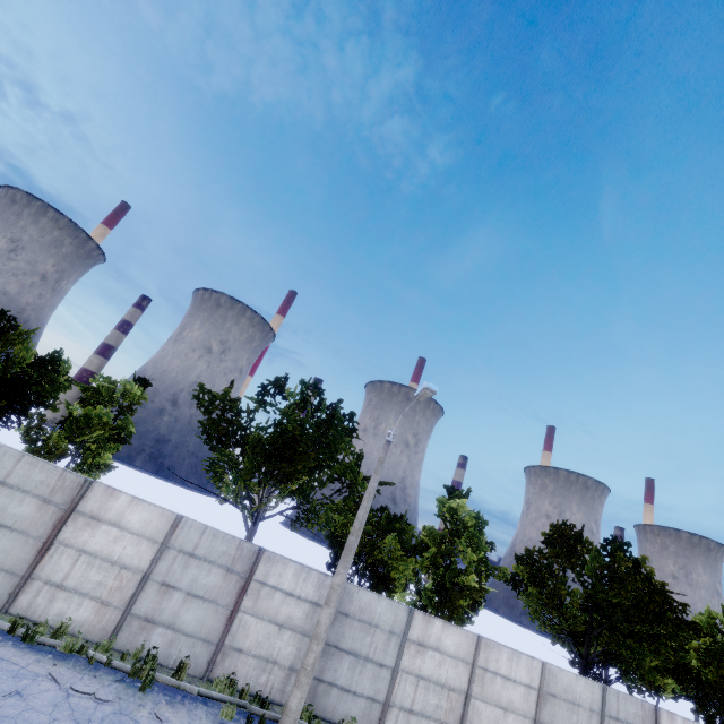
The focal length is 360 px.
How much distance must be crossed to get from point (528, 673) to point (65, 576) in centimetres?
1607

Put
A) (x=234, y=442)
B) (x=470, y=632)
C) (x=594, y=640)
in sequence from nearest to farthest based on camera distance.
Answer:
(x=470, y=632)
(x=234, y=442)
(x=594, y=640)

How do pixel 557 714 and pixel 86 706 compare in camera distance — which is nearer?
pixel 86 706

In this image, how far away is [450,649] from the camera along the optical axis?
42.5ft

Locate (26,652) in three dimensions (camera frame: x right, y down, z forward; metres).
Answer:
(-8.14, 7.04, 8.78)

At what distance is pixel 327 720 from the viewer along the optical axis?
444 inches

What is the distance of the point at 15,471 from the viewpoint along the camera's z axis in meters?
10.8

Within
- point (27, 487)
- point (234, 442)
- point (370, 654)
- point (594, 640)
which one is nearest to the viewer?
point (27, 487)

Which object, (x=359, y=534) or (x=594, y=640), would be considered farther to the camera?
(x=594, y=640)

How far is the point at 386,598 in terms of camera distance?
12828 mm

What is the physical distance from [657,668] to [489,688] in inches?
449

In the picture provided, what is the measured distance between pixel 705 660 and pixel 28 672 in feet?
108

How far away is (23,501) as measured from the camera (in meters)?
10.6

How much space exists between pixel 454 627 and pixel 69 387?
19.4 m

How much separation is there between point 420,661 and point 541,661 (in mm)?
5055

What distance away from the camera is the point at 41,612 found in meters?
10.1

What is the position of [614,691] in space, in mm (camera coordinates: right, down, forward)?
(10089, 13159, 14445)

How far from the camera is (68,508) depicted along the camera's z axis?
35.6 ft

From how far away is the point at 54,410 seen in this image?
1803 centimetres

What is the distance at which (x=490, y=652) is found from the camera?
13.3 metres

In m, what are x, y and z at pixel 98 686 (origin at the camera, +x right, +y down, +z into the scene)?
(-6.31, 7.77, 8.68)

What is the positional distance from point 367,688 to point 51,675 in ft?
28.9

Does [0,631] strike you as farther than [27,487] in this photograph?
No
